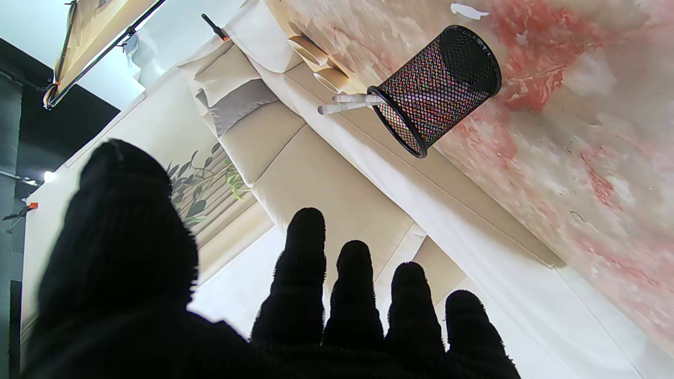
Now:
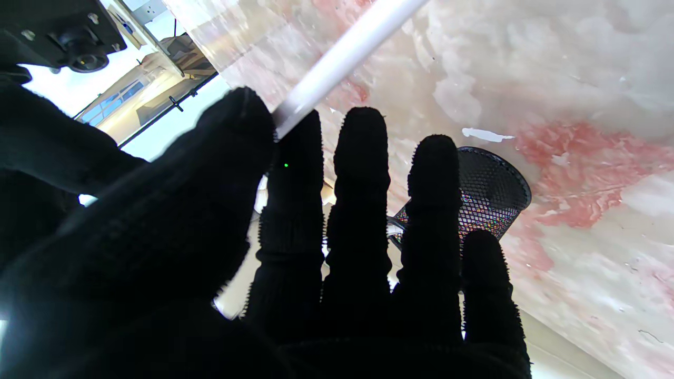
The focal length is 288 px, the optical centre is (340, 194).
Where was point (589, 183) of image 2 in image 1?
[541, 64]
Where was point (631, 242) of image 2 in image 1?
[568, 124]
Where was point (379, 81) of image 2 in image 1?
out of view
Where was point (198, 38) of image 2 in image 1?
out of view
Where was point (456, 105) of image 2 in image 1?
out of view
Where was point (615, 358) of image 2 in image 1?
[555, 241]
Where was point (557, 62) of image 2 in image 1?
out of view
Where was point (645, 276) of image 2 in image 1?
[577, 157]
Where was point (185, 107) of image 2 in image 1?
out of view
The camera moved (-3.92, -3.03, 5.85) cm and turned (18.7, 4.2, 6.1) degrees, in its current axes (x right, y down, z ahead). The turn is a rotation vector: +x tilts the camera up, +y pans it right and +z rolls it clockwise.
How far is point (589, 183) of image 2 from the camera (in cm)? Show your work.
Same point in image 1: (541, 64)
Lens distortion: small
With the camera's turn undone = (541, 64) rotated by (-18.7, -4.2, -6.1) degrees = (487, 152)
Disparity in x = 487 - 589 = -102 px
Pixels from centre = 487 - 340 = 147 px
Depth = (focal length * move right - pixels from centre * move ahead) / disparity = (288 * (-3.92) - 147 * 5.85) / (-102) = (-1128.96 - 859.95) / (-102) = -1988.91 / (-102) = 19.5 cm
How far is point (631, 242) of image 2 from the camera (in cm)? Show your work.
Same point in image 1: (568, 124)
Lens distortion: small
With the camera's turn undone = (568, 124) rotated by (-18.7, -4.2, -6.1) degrees = (525, 200)
Disparity in x = 525 - 631 = -106 px
Pixels from centre = 525 - 340 = 185 px
Depth = (focal length * move right - pixels from centre * move ahead) / disparity = (288 * (-3.92) - 185 * 5.85) / (-106) = (-1128.96 - 1082.25) / (-106) = -2211.21 / (-106) = 20.9 cm
